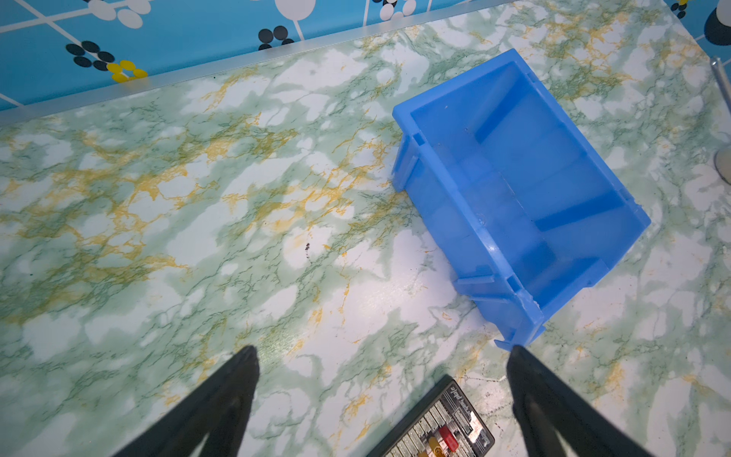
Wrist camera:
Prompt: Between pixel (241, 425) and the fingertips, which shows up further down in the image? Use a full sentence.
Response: In the image, pixel (241, 425) appears further down.

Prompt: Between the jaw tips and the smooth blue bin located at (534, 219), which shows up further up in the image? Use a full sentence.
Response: The smooth blue bin located at (534, 219) is further up in the image.

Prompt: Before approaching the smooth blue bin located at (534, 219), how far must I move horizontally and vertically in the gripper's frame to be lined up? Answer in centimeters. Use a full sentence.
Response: The alignment correction needed for the smooth blue bin located at (534, 219) in the tool frame is 21.2 centimeters to the right and 6.5 centimeters down.

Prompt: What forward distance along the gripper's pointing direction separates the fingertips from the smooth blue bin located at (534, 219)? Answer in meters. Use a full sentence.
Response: In the pointing direction, the distance still to close between the jaws and the smooth blue bin located at (534, 219) is 0.236 meters.

